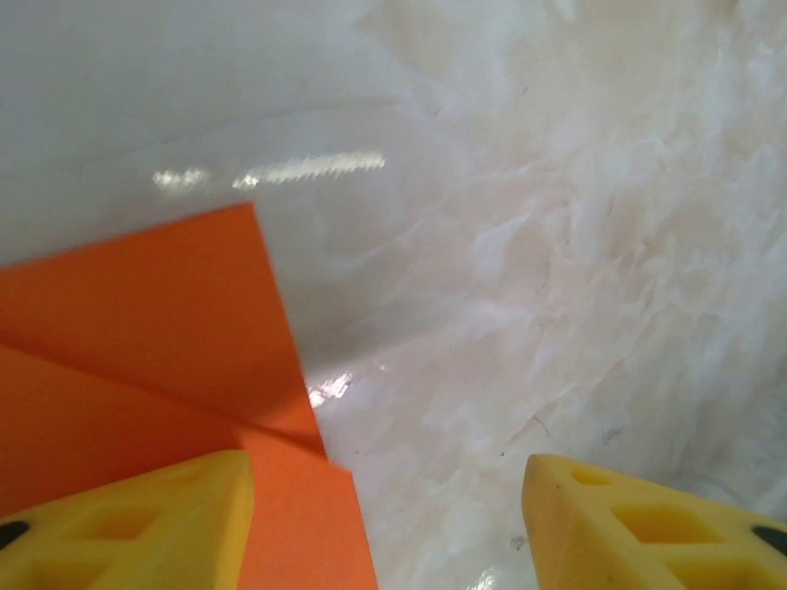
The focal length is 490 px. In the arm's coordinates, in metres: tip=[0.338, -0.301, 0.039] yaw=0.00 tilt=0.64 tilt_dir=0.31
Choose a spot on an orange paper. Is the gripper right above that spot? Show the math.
Orange paper: at (149, 346)
Going straight down, the gripper lands at: (335, 428)
Offset right in the picture ≈ -0.036 m
Offset up in the picture ≈ 0.028 m
Picture right, in the arm's axes = (cos(yaw), sin(yaw)) = (cos(0.00), sin(0.00)) = (1.000, 0.000)
Picture up, in the arm's axes = (-sin(yaw), cos(yaw)) = (0.000, 1.000)
Move = offset right * picture right + offset up * picture up = -0.036 * (1.000, 0.000) + 0.028 * (0.000, 1.000) = (-0.036, 0.028) m
New position = tip + move = (0.338, -0.301) + (-0.036, 0.028) = (0.302, -0.273) m
Distance to move = sqrt((-0.036)^2 + 0.028^2) = 0.046 m
Lined up (within 0.02 m)? 0.046 >= 0.02, so no
